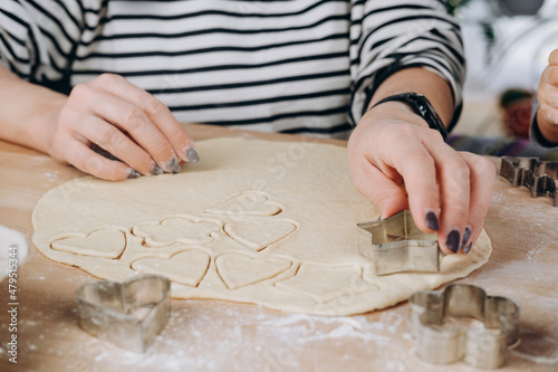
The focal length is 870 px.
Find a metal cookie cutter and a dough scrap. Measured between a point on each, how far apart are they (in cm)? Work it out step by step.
Metal cookie cutter: pixel (463, 336), depth ~ 49.1 cm
Dough scrap: pixel (270, 222), depth ~ 64.9 cm
Offset in the image plane ~ 12.4 cm
Depth offset = 64.9 - 49.1 = 15.8 cm
Total distance = sqrt(offset in the image plane**2 + depth offset**2) = sqrt(12.4**2 + 15.8**2) = 20.1 cm
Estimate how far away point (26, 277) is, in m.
0.58
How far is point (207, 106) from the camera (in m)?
0.93
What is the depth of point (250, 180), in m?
0.73
